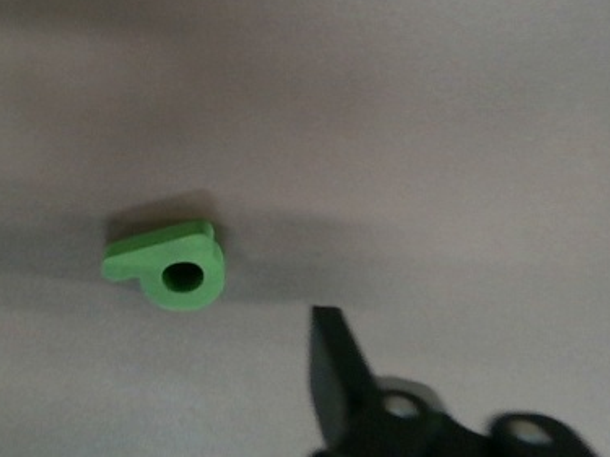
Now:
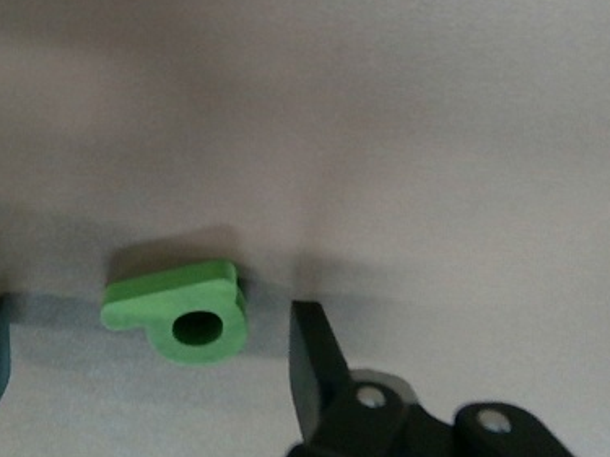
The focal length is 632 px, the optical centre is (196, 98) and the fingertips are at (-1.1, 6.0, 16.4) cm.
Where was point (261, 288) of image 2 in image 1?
[238, 241]
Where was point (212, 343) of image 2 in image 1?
[196, 290]
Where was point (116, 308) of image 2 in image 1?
[113, 261]
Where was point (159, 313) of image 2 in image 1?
[150, 264]
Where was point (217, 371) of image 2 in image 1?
[203, 316]
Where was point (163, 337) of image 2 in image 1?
[154, 286]
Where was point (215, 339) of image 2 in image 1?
[198, 286]
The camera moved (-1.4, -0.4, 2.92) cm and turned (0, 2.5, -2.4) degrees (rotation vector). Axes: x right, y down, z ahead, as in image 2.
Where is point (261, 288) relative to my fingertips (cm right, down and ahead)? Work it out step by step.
Same point in image 1: (238, 241)
Lens distortion: small
With the camera's turn undone = (238, 241) rotated by (0, -2.5, 2.4) degrees = (204, 242)
Disparity in x = 204 - 261 = -57 px
Pixels from centre = 204 - 196 = 8 px
Depth = (focal length × move right - pixels from centre × move ahead) / disparity = (632 × (-1.4) - 8 × 2.92) / (-57) = (-884.8 - 23.36) / (-57) = -908.16 / (-57) = 15.9 cm
Right of the camera = (x - centre x) × depth / focal length = (261 - 196) × 15.9 / 632 = 1.6 cm
Down from the camera = (y - centre y) × depth / focal length = (288 - 98) × 15.9 / 632 = 4.8 cm
From the fingertips = (right, down, depth) - fingertips = (1.6, 4.8, 15.9) - (-1.1, 6.0, 16.4) = (2.7, -1.2, -0.5) cm
Between the fingers? maybe
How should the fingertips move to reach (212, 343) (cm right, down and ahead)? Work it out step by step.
Same point in image 1: (196, 290)
Lens distortion: small
With the camera's turn undone = (196, 290) rotated by (0, -2.5, 2.4) degrees = (160, 289)
Disparity in y = 289 - 343 = -54 px
Pixels from centre = 289 - 98 = 191 px
Depth = (focal length × move down - pixels from centre × move ahead) / disparity = (632 × (-0.4) - 191 × 2.92) / (-54) = (-252.8 - 557.72) / (-54) = -810.52 / (-54) = 15.0 cm
Right of the camera = (x - centre x) × depth / focal length = (212 - 196) × 15.0 / 632 = 0.4 cm
Down from the camera = (y - centre y) × depth / focal length = (343 - 98) × 15.0 / 632 = 5.8 cm
From the fingertips = (right, down, depth) - fingertips = (0.4, 5.8, 15.0) - (-1.1, 6.0, 16.4) = (1.5, -0.2, -1.4) cm
Between the fingers? yes
